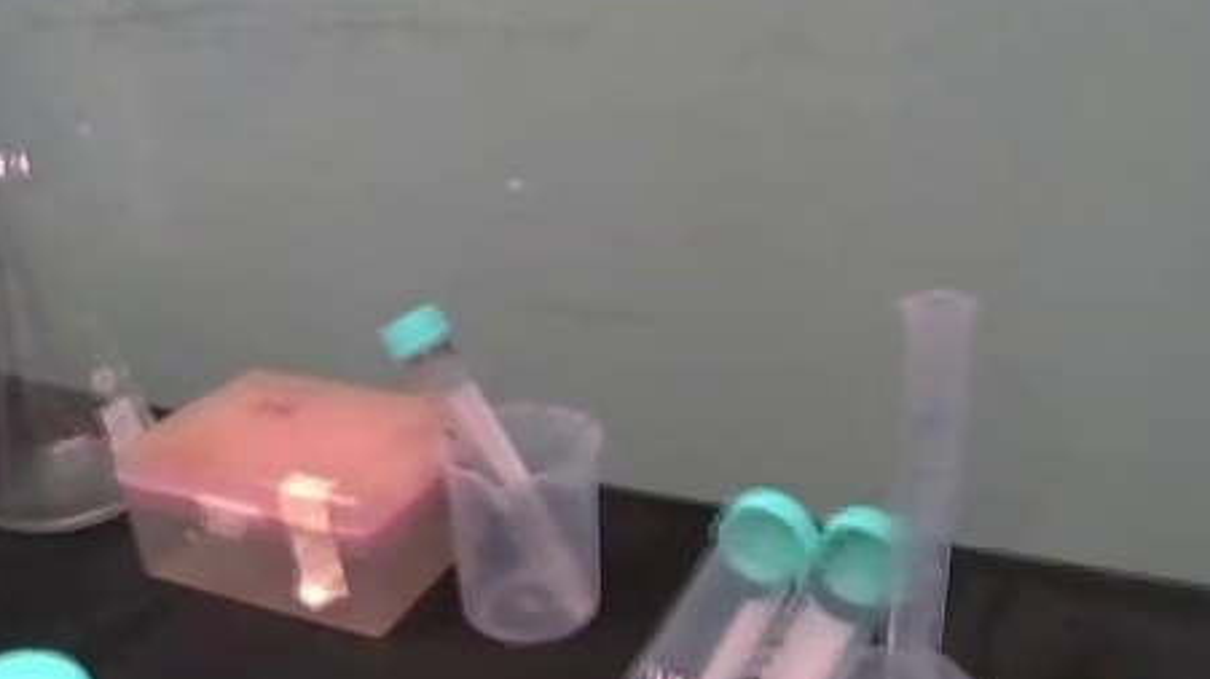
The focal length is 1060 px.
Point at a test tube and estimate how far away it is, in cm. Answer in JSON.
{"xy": [765, 543], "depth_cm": 39.1}
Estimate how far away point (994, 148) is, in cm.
60.9
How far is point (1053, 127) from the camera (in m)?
0.592
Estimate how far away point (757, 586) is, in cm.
38.7
